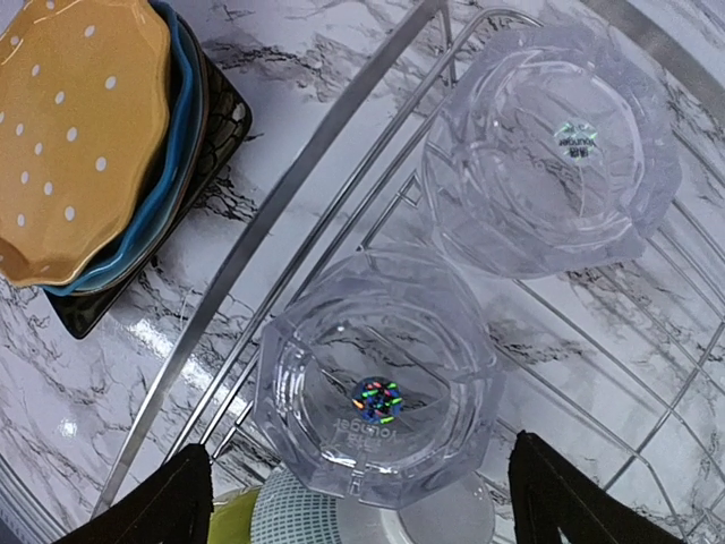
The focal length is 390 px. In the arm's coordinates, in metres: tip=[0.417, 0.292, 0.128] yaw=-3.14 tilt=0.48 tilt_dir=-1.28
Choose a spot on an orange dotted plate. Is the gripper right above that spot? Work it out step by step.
Orange dotted plate: pixel (84, 62)
Spot straight below the gripper: (364, 457)
Gap right in the image ≈ -0.170 m
Gap up in the image ≈ 0.173 m
Image right, in the arm's axes = (cos(yaw), sin(yaw)) = (cos(-3.14), sin(-3.14)) = (-1.000, -0.002)
Image up, in the arm's axes = (-sin(yaw), cos(yaw)) = (0.002, -1.000)
Move = gap right * image right + gap up * image up = -0.170 * (-1.000, -0.002) + 0.173 * (0.002, -1.000) = (0.170, -0.173) m
Target = tip + move = (0.417, 0.292) + (0.170, -0.173) = (0.587, 0.119) m
Length of the move = sqrt(0.170^2 + (-0.173)^2) = 0.243 m
Lined up (within 0.02 m)? 0.243 >= 0.02, so no
